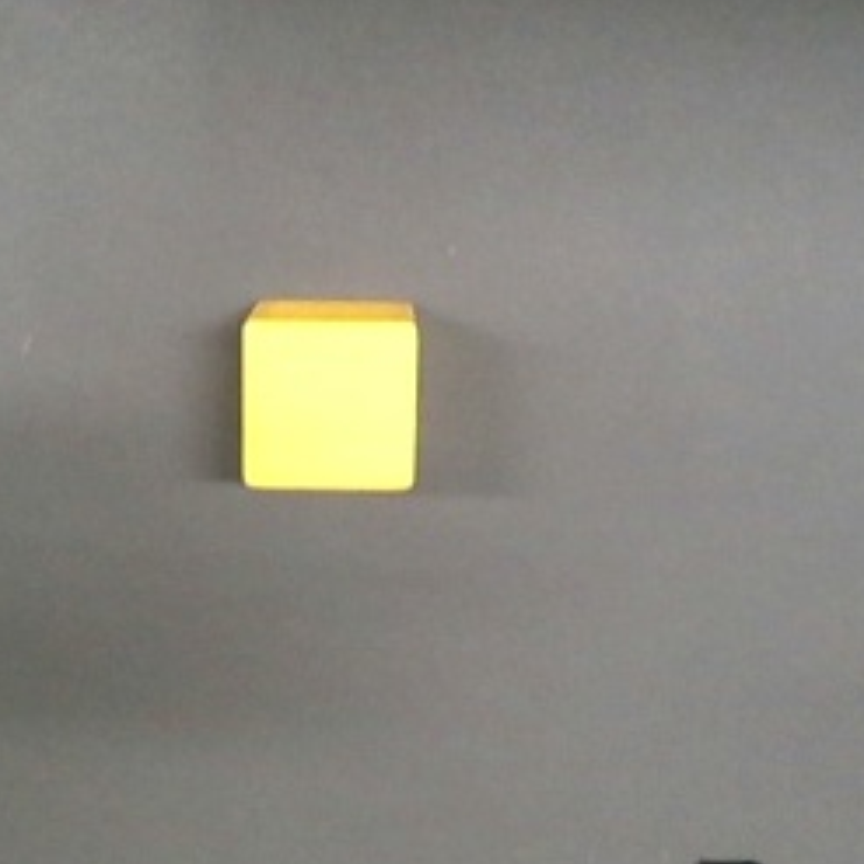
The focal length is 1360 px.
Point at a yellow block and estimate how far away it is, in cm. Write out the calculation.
Location: (330, 365)
Edge pixels: (243, 397), (414, 397)
Apparent span = 414 - 243 = 171 px
Real span ≈ 4.9 cm
Depth = focal length × real span / apparent span = 1360 × 4.9 / 171 = 39.0 cm
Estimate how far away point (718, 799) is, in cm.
47.0
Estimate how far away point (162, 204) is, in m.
0.43
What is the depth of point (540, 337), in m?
0.44
